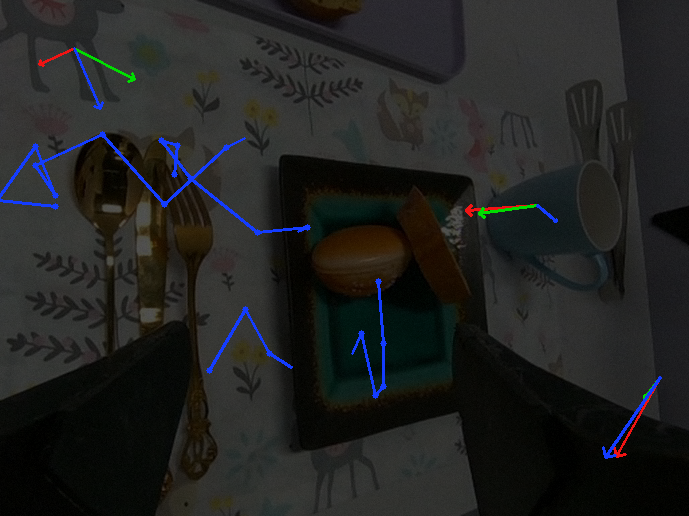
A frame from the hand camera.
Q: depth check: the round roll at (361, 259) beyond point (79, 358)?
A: Yes.
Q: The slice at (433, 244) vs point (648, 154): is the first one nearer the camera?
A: Yes.
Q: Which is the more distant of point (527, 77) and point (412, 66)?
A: Point (527, 77).
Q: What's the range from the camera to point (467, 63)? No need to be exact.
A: About 21 inches.
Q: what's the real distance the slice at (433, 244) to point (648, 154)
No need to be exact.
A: About 24 inches.
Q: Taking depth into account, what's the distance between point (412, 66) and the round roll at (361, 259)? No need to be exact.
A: About 9 inches.
